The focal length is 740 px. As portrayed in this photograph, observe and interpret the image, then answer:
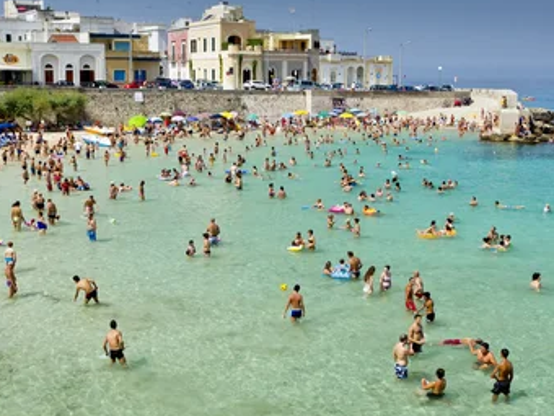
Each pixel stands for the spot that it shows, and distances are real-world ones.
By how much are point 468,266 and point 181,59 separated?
62021 mm

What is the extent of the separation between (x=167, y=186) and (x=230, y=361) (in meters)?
21.7

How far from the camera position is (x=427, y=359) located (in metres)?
14.7

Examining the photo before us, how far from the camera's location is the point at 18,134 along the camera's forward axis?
48.0 meters

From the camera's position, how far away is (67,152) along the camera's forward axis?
44.5 metres

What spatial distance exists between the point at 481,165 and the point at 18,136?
95.1 ft

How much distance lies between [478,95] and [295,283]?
6088cm

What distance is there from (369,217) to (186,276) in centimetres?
1032

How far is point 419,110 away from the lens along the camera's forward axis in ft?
229

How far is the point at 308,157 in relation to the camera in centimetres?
4573

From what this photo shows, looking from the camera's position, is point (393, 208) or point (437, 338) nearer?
point (437, 338)

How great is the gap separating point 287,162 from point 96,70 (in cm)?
2636

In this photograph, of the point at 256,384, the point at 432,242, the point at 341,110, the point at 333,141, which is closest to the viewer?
the point at 256,384

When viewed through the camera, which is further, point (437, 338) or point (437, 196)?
point (437, 196)

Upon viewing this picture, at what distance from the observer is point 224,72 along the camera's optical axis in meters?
71.5

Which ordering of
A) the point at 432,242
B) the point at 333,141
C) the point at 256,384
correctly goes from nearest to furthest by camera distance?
1. the point at 256,384
2. the point at 432,242
3. the point at 333,141

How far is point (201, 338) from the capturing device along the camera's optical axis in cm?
1568

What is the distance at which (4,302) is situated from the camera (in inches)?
699

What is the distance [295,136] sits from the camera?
5479cm

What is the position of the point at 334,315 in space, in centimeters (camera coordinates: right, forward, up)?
(134, 1718, -249)

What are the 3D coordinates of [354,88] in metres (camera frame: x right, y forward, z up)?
(7.15, 69.40, 10.99)

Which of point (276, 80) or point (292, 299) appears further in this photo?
point (276, 80)

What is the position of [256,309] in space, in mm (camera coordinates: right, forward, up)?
(-484, 17569, -2396)
